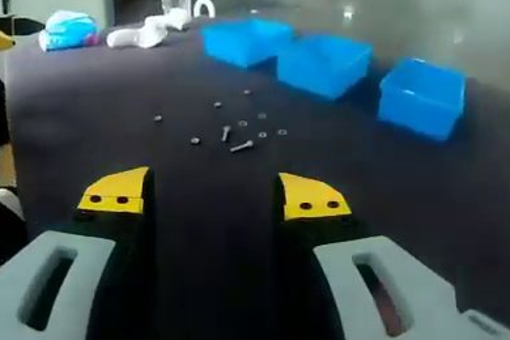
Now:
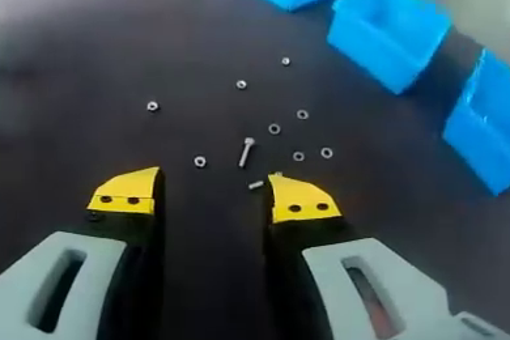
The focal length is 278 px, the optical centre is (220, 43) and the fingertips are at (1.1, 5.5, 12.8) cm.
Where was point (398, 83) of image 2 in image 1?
[333, 92]
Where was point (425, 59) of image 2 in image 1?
[355, 73]
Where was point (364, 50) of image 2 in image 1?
[304, 78]
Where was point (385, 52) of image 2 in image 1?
[319, 75]
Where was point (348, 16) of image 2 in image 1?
[288, 57]
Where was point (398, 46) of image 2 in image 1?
[329, 68]
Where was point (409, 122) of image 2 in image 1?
[350, 117]
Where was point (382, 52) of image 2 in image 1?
[317, 75]
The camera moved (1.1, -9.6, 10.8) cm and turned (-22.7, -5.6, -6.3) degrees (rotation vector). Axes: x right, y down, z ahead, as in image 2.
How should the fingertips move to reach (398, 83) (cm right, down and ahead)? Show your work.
In image 1: (333, 92)
Lens distortion: noticeable, but triangulation still works here
With the camera's turn undone = (333, 92) rotated by (22.7, 5.6, 6.3) degrees = (366, -5)
Parallax in y = -5 - 83 = -88 px
Pixels from centre = -5 - 43 = -48 px
Depth = (focal length × move down - pixels from centre × move ahead) / parallax = (278 × (-9.6) - (-48) × 10.8) / (-88) = (-2668.8 - (-518.4)) / (-88) = -2150.4 / (-88) = 24.4 cm
Right of the camera ≈ 18.5 cm
Down from the camera ≈ 4.1 cm
From the fingertips = (right, down, depth) - fingertips = (18.5, 4.1, 24.4) - (1.1, 5.5, 12.8) = (17.4, -1.4, 11.6) cm
Between the fingers? no
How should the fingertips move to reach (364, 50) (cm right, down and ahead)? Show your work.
In image 1: (304, 78)
Lens distortion: noticeable, but triangulation still works here
With the camera's turn undone = (304, 78) rotated by (22.7, 5.6, 6.3) degrees = (339, -23)
Parallax in y = -23 - 50 = -73 px
Pixels from centre = -23 - 43 = -66 px
Depth = (focal length × move down - pixels from centre × move ahead) / parallax = (278 × (-9.6) - (-66) × 10.8) / (-73) = (-2668.8 - (-712.8)) / (-73) = -1956 / (-73) = 26.8 cm
Right of the camera ≈ 15.4 cm
Down from the camera ≈ 0.7 cm
From the fingertips = (right, down, depth) - fingertips = (15.4, 0.7, 26.8) - (1.1, 5.5, 12.8) = (14.3, -4.8, 14.0) cm
Between the fingers? no
